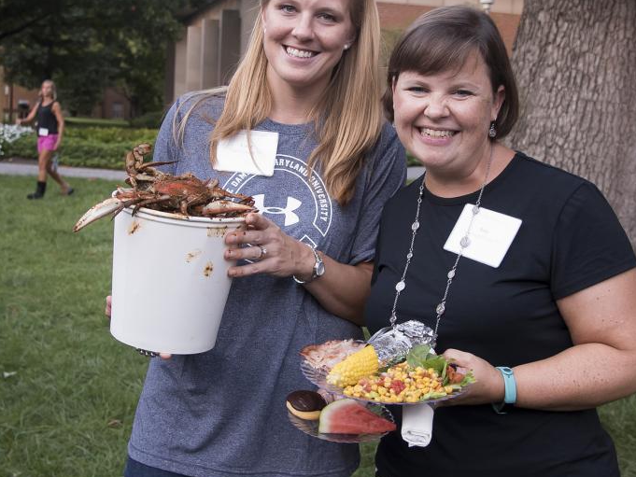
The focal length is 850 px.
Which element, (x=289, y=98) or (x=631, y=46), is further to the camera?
(x=631, y=46)

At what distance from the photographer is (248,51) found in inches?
75.3

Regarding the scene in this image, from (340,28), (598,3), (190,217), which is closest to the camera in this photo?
(190,217)

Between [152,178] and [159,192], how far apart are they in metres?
0.08

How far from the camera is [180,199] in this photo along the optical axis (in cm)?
153

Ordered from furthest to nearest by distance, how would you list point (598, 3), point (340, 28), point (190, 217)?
point (598, 3), point (340, 28), point (190, 217)

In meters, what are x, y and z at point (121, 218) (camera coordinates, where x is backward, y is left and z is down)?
(-1.57, 0.37, -0.04)

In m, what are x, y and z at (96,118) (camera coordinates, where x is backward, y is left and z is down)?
(-56.74, 15.02, -8.16)

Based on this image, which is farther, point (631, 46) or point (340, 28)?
point (631, 46)

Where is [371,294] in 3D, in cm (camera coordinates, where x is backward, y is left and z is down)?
(-183, -11, 12)

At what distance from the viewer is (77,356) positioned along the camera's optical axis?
513 cm

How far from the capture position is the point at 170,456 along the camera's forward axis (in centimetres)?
180

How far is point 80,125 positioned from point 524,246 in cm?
3418

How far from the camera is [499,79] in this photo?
1.74m

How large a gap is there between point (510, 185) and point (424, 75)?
28 cm

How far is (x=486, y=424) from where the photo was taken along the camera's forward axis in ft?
5.58

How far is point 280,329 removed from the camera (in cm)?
179

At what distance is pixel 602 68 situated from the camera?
520 cm

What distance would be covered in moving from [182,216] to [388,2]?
19687 mm

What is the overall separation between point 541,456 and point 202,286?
2.38ft

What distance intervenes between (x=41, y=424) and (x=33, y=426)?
0.13 feet

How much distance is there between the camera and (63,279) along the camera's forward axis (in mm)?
7065

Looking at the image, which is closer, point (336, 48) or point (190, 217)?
point (190, 217)
